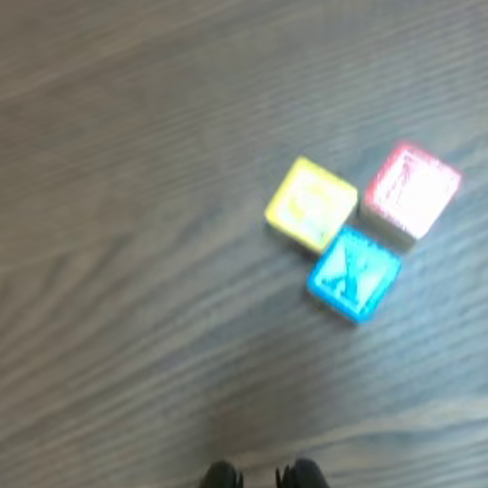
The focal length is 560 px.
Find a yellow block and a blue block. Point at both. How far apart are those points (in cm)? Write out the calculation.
Yellow block: at (313, 201), depth ≈ 23.1 cm
Blue block: at (356, 272), depth ≈ 22.7 cm
Offset in the image plane ≈ 3.4 cm
Depth offset = 23.1 - 22.7 = 0.4 cm
Straight-line distance = √(offset in the image plane² + depth offset²) = √(3.4² + 0.4²) = 3.4 cm
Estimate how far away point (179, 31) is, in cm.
27.9
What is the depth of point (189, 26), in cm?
27.8
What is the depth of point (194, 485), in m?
0.262
